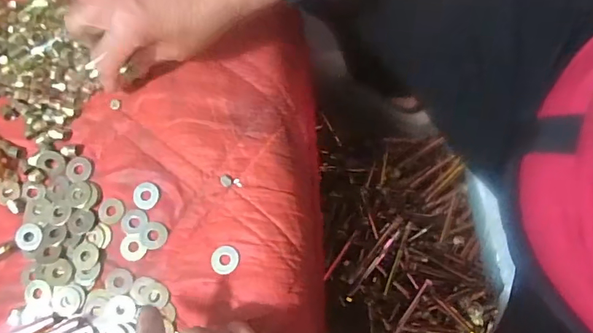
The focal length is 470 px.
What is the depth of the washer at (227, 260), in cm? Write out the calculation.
Endpoints: (225, 245), (225, 275)
Real span ≈ 2.4 cm
Span in the image = 275 - 245 = 30 px
Depth = focal length · real span / span in the image = 470 · 2.4 / 30 = 37.6 cm
